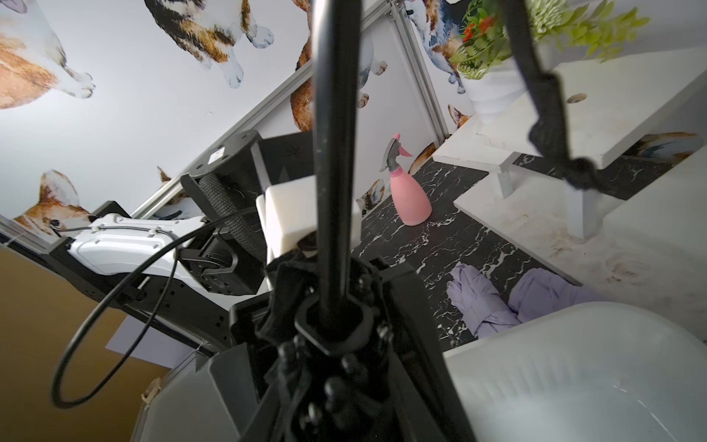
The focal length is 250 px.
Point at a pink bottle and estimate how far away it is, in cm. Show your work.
Pixel: (411, 201)
Edge pixels: (388, 144), (420, 223)
Apparent size = √((420 - 388)² + (223 - 144)²) = 85 px
Real size ≈ 20.0 cm
Distance from the camera = focal length · real size / apparent size = 250 · 20.0 / 85 = 58.8 cm
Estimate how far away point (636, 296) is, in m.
0.313
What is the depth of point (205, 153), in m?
0.628
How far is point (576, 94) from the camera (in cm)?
29.1
